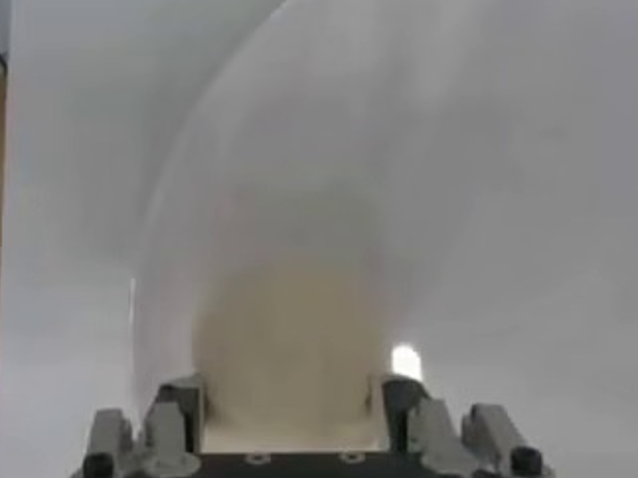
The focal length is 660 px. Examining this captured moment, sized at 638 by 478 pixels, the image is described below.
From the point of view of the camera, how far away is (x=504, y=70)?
231 mm

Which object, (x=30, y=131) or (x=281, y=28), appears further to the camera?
(x=30, y=131)

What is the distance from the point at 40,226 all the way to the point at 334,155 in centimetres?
12.0

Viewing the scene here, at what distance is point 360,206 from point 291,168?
0.029 meters

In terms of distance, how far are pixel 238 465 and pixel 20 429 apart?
15.2 centimetres

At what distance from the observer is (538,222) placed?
0.243 meters

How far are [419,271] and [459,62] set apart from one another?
7.5 cm

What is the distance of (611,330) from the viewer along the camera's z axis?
24.8 centimetres

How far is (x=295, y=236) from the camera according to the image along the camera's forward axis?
235mm

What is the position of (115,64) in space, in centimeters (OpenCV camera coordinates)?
(-7.8, -6.7, 24.4)

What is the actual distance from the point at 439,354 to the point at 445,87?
9.8 cm

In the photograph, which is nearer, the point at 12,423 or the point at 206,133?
the point at 206,133

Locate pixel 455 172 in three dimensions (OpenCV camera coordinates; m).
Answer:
(0.048, -0.024, 0.239)

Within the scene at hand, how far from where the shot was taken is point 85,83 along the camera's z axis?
0.803 feet

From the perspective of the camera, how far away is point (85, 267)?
0.253 meters

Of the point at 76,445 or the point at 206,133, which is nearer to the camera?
the point at 206,133

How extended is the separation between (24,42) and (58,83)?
2.1cm

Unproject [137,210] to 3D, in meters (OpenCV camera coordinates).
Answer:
(-0.071, -0.011, 0.250)

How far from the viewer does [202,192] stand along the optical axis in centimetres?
22.6

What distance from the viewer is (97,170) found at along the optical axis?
249 millimetres

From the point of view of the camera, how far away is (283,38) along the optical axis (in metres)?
0.219
